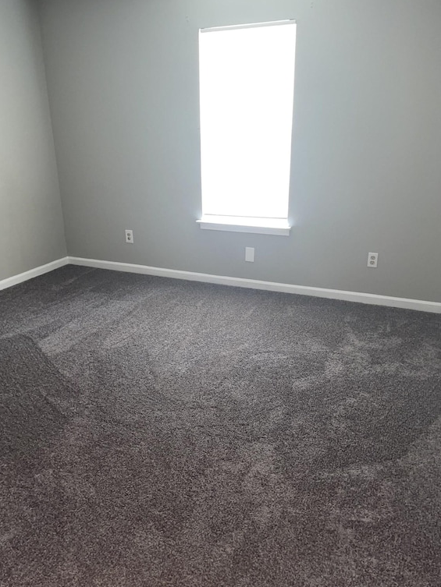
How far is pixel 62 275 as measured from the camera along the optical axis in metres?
4.30

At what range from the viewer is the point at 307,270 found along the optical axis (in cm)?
373

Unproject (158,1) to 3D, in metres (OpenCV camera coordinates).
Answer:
(-0.48, -2.24, 3.45)

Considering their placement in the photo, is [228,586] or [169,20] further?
[169,20]

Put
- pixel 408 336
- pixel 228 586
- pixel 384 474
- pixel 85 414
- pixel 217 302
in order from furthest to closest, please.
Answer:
pixel 217 302 → pixel 408 336 → pixel 85 414 → pixel 384 474 → pixel 228 586

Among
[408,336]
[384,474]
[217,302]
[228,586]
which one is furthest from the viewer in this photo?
[217,302]

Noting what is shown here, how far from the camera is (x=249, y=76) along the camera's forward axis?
11.2 ft

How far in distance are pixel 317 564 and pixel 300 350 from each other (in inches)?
58.6

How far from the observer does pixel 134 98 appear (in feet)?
12.4

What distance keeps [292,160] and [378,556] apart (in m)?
2.70

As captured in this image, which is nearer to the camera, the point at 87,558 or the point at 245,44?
the point at 87,558

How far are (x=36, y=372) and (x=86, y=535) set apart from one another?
1.26m

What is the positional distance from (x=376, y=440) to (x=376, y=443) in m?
0.02

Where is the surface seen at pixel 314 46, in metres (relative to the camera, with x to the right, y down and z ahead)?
(0.66, -1.72, 3.17)

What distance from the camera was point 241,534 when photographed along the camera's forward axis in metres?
1.62

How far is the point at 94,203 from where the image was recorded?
429 centimetres

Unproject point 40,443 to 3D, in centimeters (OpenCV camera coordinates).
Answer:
(-81, 68, 206)

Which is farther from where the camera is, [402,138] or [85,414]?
[402,138]

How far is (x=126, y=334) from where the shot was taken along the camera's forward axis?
3113mm

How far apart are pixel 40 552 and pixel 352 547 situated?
105cm

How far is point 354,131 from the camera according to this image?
3.25 m

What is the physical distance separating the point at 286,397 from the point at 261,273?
163 centimetres

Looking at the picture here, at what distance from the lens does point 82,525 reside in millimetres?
1651
